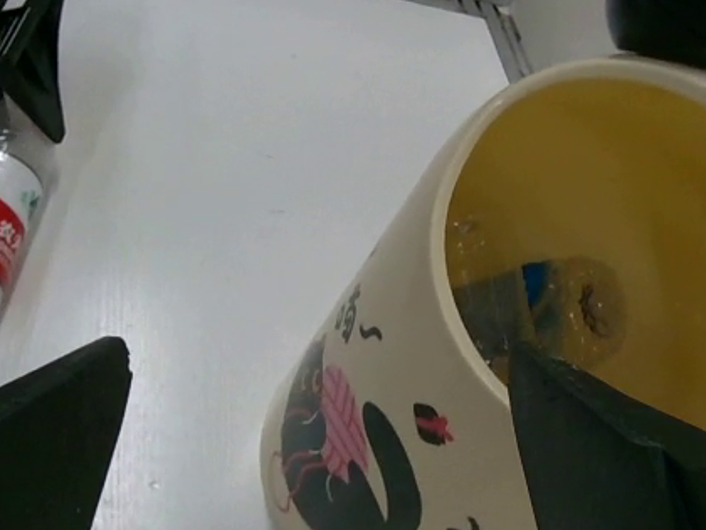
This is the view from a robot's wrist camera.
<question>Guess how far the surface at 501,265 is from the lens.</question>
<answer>roughly 14.7 in</answer>
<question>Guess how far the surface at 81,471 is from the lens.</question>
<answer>roughly 4.8 in</answer>
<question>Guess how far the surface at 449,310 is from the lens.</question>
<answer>roughly 10.0 in</answer>
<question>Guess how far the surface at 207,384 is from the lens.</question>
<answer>roughly 18.5 in</answer>
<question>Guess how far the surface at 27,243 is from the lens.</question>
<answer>roughly 19.0 in</answer>
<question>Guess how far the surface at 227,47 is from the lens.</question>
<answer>roughly 26.7 in</answer>
